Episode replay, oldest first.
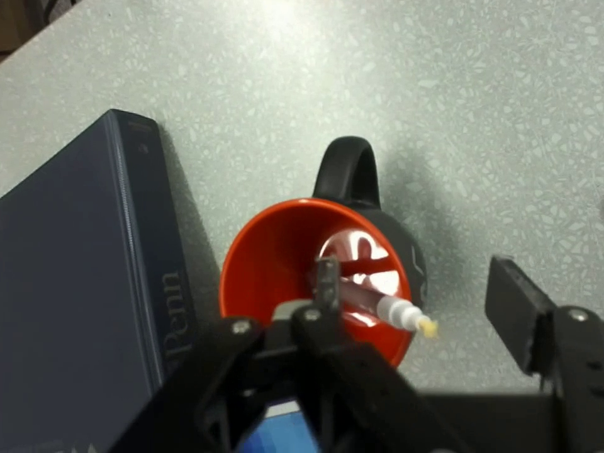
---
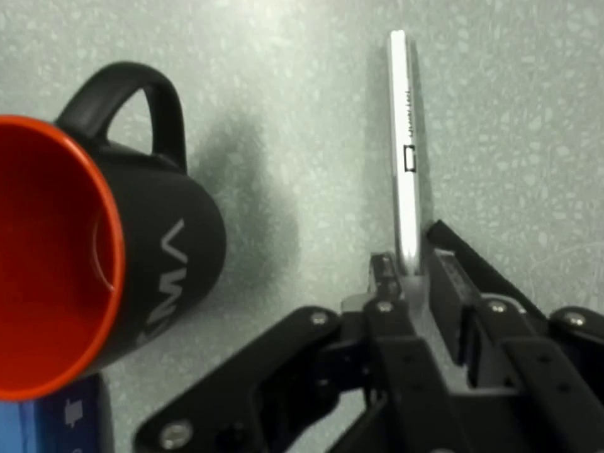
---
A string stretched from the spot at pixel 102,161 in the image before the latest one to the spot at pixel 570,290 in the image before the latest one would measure 28 centimeters.
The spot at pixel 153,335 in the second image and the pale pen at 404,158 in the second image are 12 centimeters apart.
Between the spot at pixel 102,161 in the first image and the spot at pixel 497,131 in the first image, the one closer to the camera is the spot at pixel 497,131 in the first image.
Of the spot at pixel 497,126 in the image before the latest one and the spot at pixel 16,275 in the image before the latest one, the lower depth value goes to the spot at pixel 497,126 in the image before the latest one.
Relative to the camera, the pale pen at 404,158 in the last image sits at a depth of 19 centimeters.
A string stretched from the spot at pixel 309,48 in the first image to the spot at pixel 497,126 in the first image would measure 12 centimeters.
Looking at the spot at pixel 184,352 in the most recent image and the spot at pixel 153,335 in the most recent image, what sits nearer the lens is the spot at pixel 153,335 in the most recent image.
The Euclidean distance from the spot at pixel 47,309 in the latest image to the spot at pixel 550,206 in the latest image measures 22 centimeters.
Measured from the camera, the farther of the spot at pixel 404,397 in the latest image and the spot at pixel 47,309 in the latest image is the spot at pixel 47,309 in the latest image.
